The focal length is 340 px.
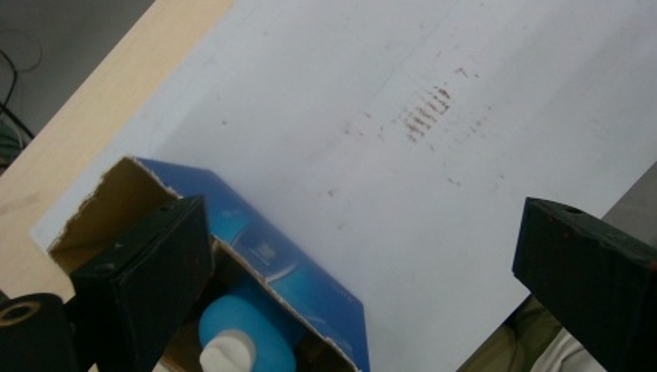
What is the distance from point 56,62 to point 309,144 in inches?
45.13

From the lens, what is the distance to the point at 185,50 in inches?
15.95

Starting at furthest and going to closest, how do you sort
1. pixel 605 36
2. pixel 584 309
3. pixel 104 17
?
pixel 104 17 → pixel 605 36 → pixel 584 309

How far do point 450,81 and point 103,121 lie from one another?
1.379 feet

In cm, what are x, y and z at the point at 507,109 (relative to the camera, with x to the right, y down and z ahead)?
(21.0, -9.1, 39.3)

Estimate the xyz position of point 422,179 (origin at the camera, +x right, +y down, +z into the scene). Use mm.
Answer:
(111, -9, 398)

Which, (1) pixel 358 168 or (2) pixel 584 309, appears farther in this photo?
(1) pixel 358 168

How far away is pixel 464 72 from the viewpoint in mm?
395

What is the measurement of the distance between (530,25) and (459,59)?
0.298 ft

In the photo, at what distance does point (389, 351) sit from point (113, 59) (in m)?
0.48

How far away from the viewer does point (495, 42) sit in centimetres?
39.3

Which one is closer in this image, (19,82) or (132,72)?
(132,72)

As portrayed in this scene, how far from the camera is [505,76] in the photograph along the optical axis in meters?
0.39

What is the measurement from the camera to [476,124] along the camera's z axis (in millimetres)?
395

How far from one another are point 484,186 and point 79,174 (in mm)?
484

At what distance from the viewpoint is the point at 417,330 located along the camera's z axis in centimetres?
40.1

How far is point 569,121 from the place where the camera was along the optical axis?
1.282ft

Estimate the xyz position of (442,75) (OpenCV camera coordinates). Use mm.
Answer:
(134, -132, 396)

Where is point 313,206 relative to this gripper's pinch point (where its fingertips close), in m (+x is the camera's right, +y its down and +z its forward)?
(-0.027, 0.017, 0.288)

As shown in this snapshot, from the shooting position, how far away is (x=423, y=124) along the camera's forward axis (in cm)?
39.7

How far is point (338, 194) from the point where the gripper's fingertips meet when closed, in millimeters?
287

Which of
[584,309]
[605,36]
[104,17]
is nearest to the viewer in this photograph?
[584,309]

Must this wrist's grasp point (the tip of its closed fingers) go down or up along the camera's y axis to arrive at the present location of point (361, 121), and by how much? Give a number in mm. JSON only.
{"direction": "up", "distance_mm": 85}

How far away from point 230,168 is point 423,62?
0.26m

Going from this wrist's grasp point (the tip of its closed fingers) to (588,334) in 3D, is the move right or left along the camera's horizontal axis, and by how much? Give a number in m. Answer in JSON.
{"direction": "right", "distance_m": 0.046}

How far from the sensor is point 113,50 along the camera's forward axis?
0.41 m
